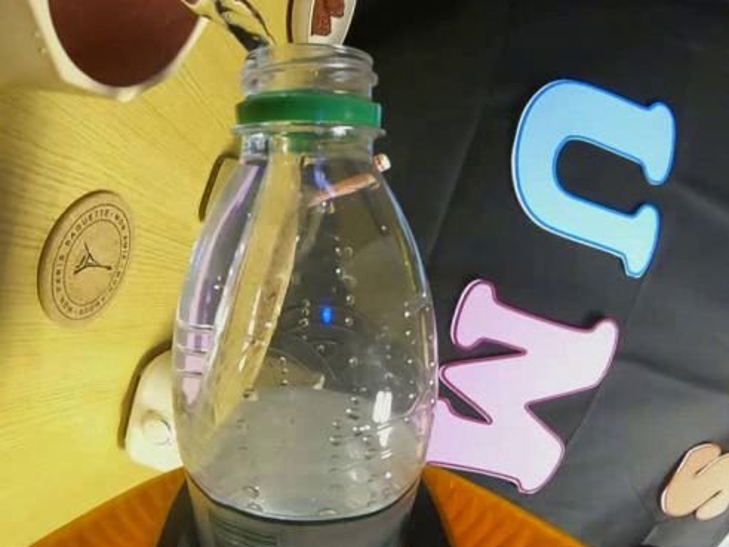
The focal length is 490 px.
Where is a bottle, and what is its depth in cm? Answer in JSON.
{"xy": [305, 310], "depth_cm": 9.0}
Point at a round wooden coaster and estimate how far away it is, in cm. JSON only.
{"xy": [89, 243], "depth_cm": 28.4}
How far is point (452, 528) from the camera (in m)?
0.10
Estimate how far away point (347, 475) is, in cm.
9.1
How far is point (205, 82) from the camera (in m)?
0.37
